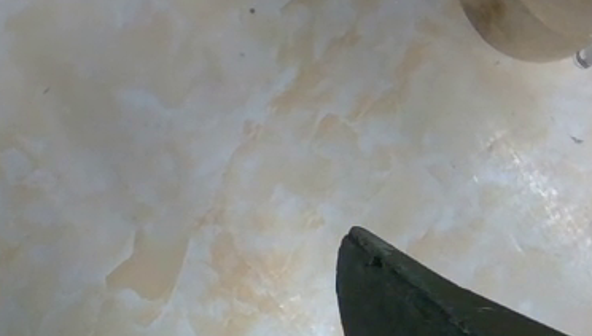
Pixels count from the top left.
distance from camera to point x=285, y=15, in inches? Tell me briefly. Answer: The range from the camera to point x=285, y=15 is 12.8 inches.
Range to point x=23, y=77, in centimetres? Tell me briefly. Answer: The distance from the camera to point x=23, y=77 is 30.6 centimetres.
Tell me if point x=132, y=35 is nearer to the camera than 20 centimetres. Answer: No.
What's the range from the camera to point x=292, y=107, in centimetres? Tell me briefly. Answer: The z-distance from the camera to point x=292, y=107 is 32.5 centimetres.
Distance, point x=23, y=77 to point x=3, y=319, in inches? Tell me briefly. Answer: The actual distance between point x=23, y=77 and point x=3, y=319 is close to 4.5 inches.
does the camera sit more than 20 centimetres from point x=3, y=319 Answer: Yes.
